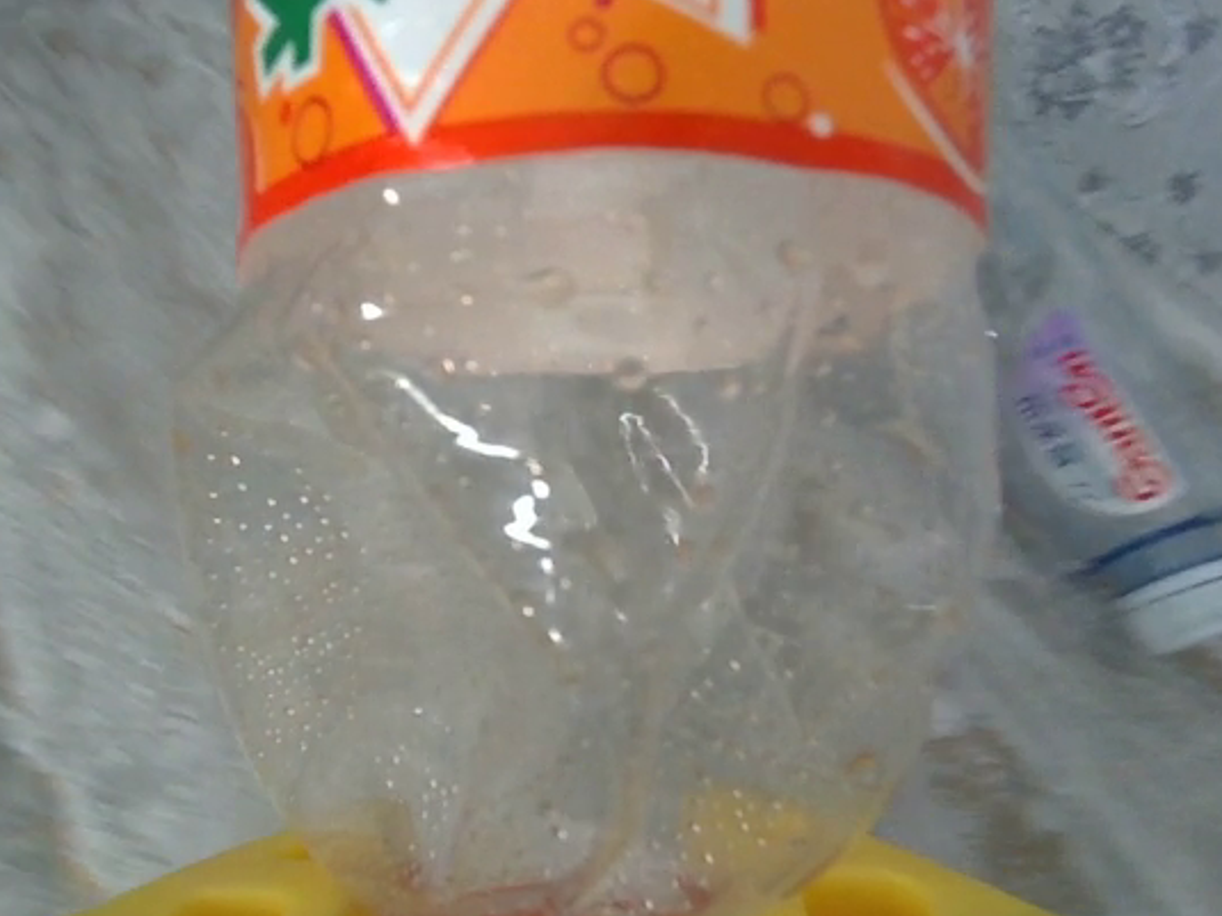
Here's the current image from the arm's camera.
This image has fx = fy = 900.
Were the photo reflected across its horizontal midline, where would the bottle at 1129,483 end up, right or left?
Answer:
Right.
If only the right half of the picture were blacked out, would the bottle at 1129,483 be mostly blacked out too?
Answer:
Yes.
